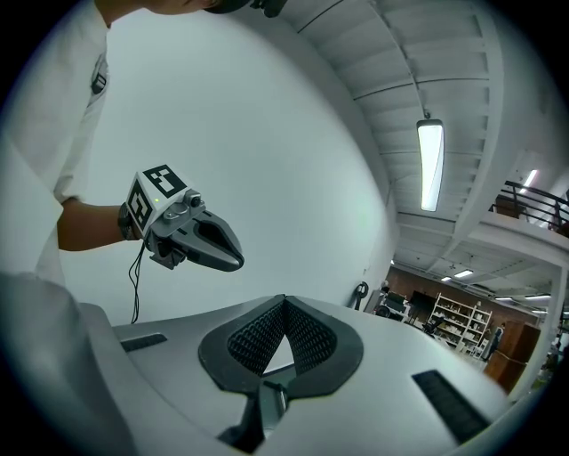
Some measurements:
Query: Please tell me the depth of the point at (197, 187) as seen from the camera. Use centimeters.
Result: Its depth is about 40.9 cm.
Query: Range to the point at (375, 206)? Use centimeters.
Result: That's 132.7 cm.
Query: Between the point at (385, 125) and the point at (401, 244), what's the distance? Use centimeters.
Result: Close to 385.3 cm.
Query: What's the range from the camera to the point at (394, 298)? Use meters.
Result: 3.645 m, roughly.
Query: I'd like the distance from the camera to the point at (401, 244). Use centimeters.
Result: 337.7 cm.
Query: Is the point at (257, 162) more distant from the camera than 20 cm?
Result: yes
